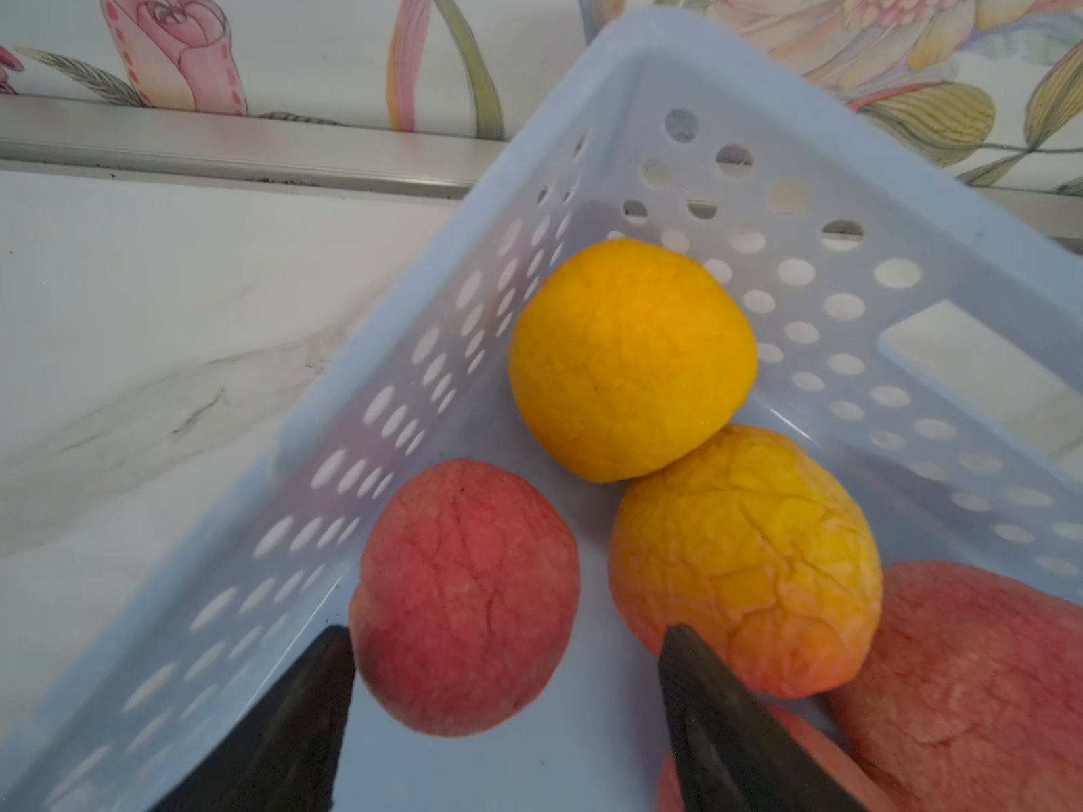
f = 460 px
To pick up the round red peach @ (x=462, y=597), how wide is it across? Just about 0.049 m.
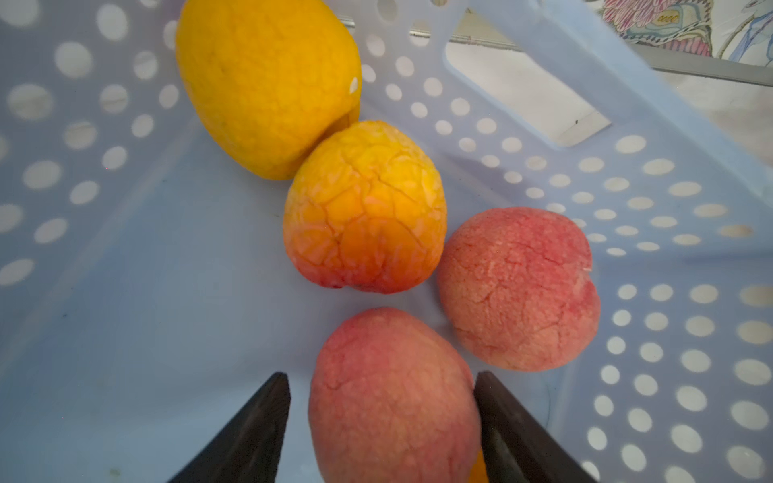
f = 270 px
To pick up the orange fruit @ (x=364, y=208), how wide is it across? Just about 0.054 m.
